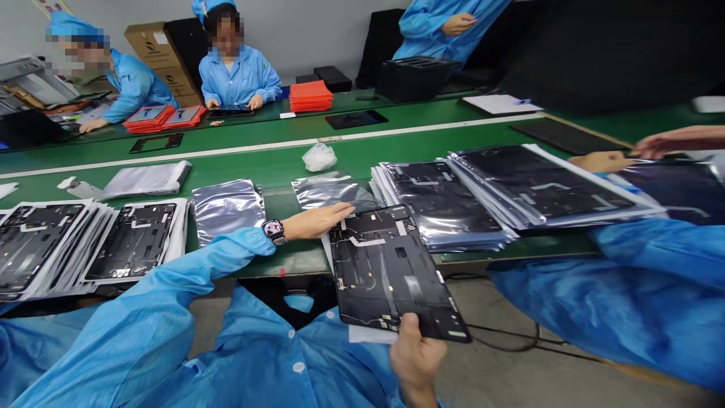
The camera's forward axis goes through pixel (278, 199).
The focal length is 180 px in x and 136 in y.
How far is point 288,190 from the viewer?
1.915 ft

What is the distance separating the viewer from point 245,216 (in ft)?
1.670

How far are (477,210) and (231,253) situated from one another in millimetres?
552

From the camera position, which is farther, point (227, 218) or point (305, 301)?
point (305, 301)

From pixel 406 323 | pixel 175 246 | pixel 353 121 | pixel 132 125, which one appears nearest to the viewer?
pixel 406 323

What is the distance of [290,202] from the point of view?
0.550 meters

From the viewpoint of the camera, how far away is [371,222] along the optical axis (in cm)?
37.4

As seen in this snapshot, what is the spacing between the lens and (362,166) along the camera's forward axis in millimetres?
774

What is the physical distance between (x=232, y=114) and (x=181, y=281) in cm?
117.6

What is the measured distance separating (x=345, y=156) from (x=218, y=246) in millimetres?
687

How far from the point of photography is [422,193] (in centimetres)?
44.4

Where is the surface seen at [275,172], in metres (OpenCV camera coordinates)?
(-0.010, -0.132, 0.657)

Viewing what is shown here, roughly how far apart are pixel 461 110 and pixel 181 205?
139.8 centimetres

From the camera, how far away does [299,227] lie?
344 millimetres

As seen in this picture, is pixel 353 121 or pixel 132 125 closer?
pixel 353 121

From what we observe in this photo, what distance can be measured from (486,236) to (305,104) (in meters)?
0.975

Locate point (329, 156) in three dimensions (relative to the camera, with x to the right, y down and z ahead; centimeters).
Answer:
(16.7, -18.9, 59.1)

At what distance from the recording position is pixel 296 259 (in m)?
0.463

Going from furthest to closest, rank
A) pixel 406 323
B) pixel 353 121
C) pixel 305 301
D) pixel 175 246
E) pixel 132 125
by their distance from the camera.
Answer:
1. pixel 132 125
2. pixel 353 121
3. pixel 305 301
4. pixel 175 246
5. pixel 406 323

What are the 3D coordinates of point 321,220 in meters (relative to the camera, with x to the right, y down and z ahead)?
(0.084, 0.052, 0.346)

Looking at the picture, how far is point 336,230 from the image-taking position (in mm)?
415

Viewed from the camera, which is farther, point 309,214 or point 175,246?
point 175,246

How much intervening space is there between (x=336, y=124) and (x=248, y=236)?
84.7 cm
